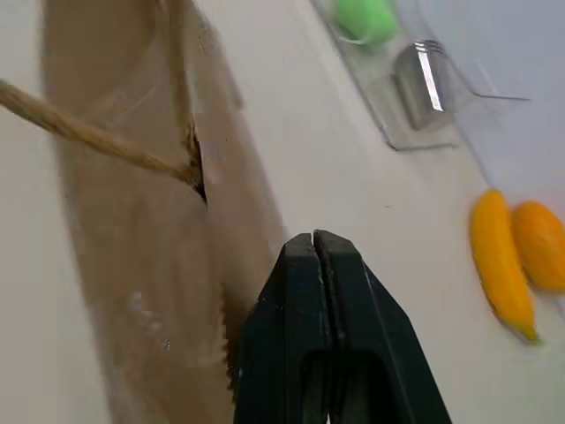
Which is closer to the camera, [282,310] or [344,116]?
[282,310]

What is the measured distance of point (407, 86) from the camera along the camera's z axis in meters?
0.416

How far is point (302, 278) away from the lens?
6.9cm

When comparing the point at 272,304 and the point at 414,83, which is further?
the point at 414,83

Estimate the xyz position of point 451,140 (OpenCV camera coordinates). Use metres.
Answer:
(0.251, -0.106, 0.497)

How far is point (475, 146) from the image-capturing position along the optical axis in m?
0.479

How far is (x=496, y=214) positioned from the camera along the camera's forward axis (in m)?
0.418

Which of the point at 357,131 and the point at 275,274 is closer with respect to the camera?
the point at 275,274

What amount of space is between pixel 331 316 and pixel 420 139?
0.435 m

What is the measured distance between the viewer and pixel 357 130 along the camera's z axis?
15.11 inches

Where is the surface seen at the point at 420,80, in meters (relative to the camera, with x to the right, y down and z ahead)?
(0.173, -0.162, 0.417)

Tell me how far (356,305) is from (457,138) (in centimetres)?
50.9

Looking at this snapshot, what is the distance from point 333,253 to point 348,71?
1.274 feet

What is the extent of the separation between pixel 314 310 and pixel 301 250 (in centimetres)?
1.9

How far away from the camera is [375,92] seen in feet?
1.367

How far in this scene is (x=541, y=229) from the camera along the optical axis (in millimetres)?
404

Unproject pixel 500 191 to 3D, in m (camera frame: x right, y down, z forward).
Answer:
(0.301, -0.031, 0.464)

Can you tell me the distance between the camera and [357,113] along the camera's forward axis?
1.306 feet

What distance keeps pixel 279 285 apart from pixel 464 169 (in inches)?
19.89

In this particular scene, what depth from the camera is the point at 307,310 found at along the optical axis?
0.063 metres

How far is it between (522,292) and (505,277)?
0.081 ft
